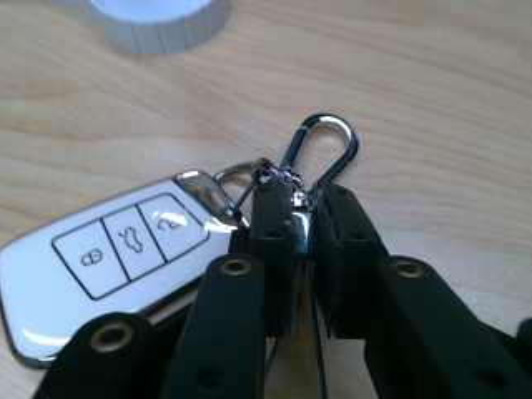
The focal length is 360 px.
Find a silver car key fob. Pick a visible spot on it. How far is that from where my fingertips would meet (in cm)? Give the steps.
Where the fingertips would meet: at (298, 220), depth ≈ 11.2 cm
Silver car key fob: at (115, 258), depth ≈ 9.5 cm
Forward = object depth - fingertip depth = 9.5 - 11.2 = -1.7 cm
Right of the fingertips ≈ -5.0 cm
Down from the fingertips ≈ 0.9 cm
Total distance = sqrt(forward^2 + right^2 + down^2) = sqrt((-1.7)^2 + (-5.0)^2 + 0.9^2) = 5.4 cm
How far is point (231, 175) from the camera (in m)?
0.125
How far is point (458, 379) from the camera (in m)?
0.047
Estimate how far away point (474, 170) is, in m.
0.129
